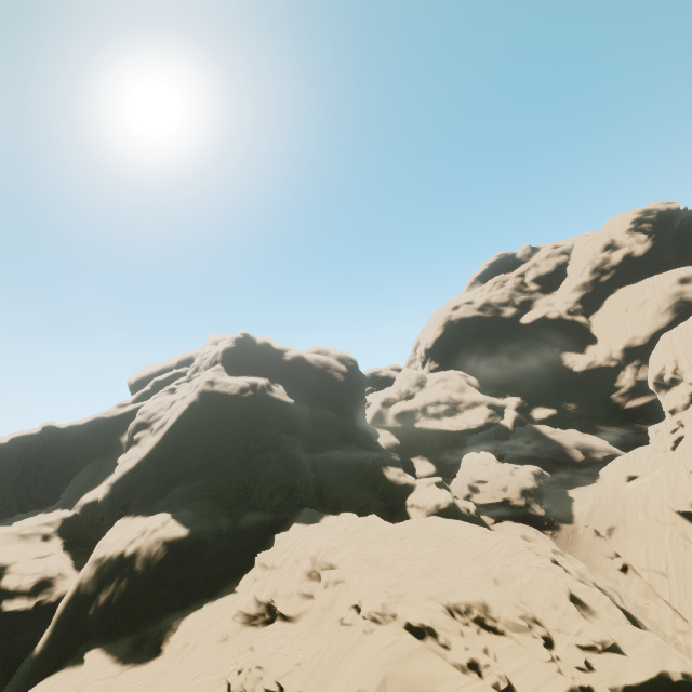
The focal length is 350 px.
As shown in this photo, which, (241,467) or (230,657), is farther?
(241,467)

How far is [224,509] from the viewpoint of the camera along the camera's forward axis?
1534 inches

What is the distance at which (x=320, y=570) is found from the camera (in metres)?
25.0

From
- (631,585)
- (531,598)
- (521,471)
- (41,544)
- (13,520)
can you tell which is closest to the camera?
(531,598)

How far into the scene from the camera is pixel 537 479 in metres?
59.5

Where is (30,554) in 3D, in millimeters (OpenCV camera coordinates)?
(-29435, 19438, 32312)

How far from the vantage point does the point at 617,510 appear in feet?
145

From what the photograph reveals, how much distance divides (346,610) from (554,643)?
40.0ft

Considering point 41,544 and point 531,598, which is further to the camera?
point 41,544

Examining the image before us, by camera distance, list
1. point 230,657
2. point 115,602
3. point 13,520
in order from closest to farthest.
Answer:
1. point 230,657
2. point 115,602
3. point 13,520

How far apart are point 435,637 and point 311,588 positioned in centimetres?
951

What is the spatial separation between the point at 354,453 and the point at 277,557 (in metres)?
26.7

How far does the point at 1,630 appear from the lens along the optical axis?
2864cm

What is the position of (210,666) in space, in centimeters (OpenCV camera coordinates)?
(-820, 1937, 2091)

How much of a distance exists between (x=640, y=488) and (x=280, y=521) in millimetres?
46943

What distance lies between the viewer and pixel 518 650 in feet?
62.2

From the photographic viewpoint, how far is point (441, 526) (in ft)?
116

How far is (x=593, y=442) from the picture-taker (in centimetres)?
7331

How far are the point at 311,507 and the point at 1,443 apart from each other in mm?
48036

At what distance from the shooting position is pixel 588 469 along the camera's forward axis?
2709 inches

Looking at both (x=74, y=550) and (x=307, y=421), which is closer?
(x=74, y=550)

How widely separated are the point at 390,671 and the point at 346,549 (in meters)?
11.2

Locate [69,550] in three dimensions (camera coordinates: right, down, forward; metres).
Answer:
(-28.89, 21.43, 36.19)
